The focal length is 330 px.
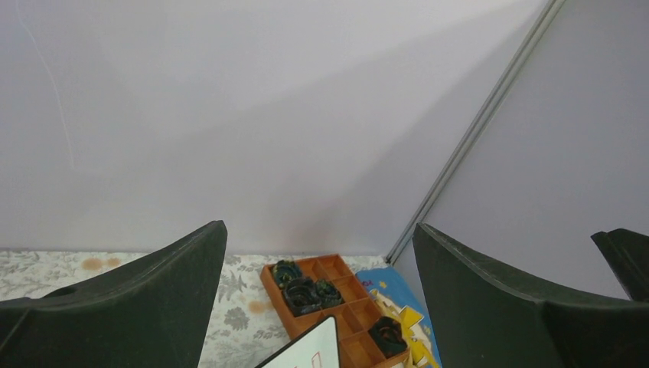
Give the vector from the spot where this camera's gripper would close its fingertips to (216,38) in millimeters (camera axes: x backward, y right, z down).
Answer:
(-448, -197, -291)

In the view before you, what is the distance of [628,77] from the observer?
2.230 ft

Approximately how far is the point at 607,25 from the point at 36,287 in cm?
132.5

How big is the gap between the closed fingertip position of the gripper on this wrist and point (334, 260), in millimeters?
904

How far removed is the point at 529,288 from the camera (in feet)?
0.248

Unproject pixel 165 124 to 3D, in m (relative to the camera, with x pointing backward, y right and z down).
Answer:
(-0.655, -0.321, -0.126)

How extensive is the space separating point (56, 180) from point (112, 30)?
1.058ft

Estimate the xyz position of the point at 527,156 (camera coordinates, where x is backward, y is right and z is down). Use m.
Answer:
(-0.845, 0.522, -0.080)

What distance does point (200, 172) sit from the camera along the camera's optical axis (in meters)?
0.747

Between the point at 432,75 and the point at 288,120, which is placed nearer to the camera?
the point at 288,120

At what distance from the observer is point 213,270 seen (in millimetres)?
130

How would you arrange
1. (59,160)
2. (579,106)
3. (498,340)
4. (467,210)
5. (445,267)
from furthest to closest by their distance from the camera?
(467,210), (579,106), (59,160), (445,267), (498,340)

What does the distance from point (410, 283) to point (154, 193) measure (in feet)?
2.775

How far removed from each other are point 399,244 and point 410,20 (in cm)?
74.1

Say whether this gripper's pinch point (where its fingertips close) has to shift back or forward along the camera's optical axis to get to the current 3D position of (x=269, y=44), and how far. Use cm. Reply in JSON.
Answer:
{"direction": "forward", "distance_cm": 48.8}

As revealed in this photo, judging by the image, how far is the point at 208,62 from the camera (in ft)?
2.022

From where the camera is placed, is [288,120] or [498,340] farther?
[288,120]

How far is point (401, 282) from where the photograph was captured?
108.4cm

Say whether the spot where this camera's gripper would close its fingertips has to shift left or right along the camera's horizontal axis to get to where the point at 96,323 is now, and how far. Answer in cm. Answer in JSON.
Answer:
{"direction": "left", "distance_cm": 4.3}

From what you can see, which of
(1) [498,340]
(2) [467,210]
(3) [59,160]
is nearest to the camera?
(1) [498,340]

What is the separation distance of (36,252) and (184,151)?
1.300 ft

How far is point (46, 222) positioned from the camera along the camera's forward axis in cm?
68.7

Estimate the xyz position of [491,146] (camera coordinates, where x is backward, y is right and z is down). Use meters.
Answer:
(-0.933, 0.472, -0.116)

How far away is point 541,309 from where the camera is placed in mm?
62

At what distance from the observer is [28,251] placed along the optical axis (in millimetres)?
706

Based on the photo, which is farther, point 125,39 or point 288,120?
point 288,120

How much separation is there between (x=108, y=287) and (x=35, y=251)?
34.38 inches
